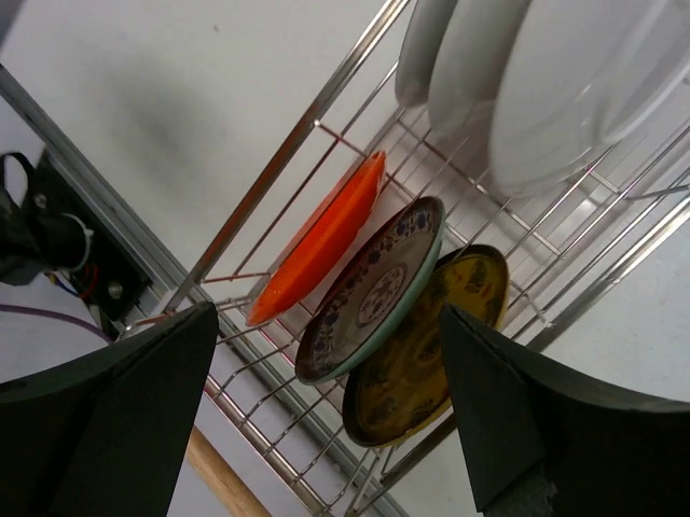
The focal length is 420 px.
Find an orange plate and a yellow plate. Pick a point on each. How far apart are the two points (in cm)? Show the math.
Orange plate: pixel (331, 236), depth ≈ 24.3 cm
Yellow plate: pixel (396, 392), depth ≈ 28.4 cm
Offset in the image plane ≈ 11.1 cm
Depth offset = 28.4 − 24.3 = 4.1 cm
Straight-line distance = √(offset in the image plane² + depth offset²) = √(11.1² + 4.1²) = 11.8 cm
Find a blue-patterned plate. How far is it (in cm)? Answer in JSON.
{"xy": [377, 288], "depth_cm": 30.7}
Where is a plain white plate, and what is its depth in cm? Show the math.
Pixel: (429, 18)
Edge pixels: (402, 44), (436, 55)
Size in pixels = √((436 − 402)² + (55 − 44)²) = 36 px
Real size ≈ 1.5 cm
Distance = focal length × real size / size in pixels = 420 × 1.5 / 36 = 17.5 cm
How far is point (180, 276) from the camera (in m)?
0.451
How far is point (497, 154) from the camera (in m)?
0.183
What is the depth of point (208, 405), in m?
0.441
